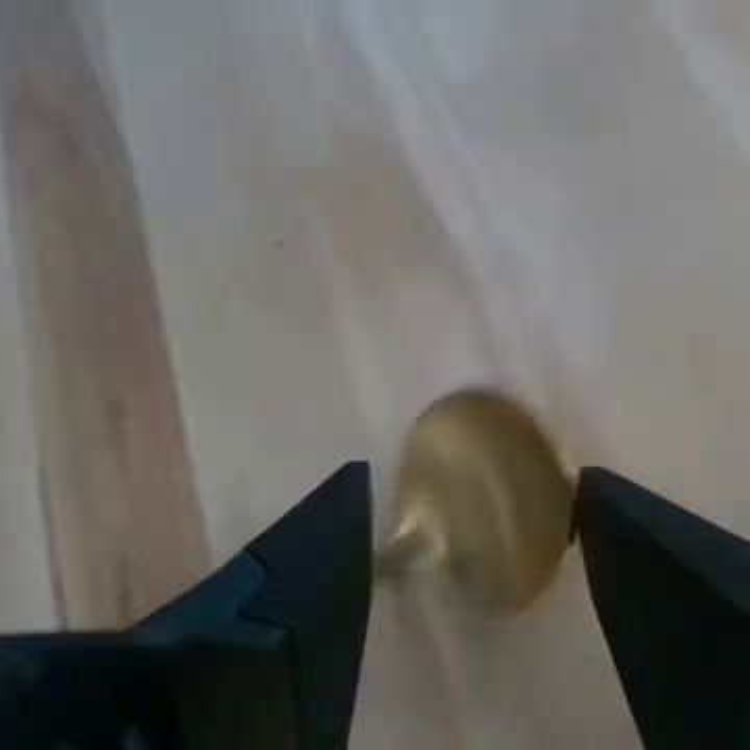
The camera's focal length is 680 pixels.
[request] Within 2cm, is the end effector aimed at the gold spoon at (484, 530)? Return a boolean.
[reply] True
